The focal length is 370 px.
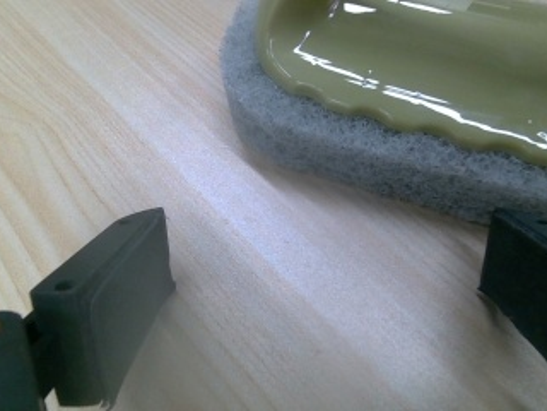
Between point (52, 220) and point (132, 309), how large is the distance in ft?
0.19

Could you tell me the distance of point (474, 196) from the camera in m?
0.09

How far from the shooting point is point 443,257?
0.10m

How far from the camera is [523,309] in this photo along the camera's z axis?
0.07m

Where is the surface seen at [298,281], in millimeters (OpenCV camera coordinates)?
(7, 21, 101)

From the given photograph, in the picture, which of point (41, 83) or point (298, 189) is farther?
point (41, 83)

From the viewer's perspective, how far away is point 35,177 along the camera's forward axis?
121mm

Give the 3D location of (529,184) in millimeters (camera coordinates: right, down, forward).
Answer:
(61, -5, 85)

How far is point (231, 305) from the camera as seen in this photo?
0.10 metres

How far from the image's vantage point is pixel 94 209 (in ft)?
0.38

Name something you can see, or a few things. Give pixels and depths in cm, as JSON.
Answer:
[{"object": "sponge", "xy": [443, 161], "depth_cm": 9.0}]

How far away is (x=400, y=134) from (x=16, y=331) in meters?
0.09

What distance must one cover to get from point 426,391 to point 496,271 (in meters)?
0.03

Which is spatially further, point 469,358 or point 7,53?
point 7,53

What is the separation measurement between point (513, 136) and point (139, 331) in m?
0.10

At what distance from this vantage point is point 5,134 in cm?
13.0

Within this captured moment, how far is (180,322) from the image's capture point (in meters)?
0.10
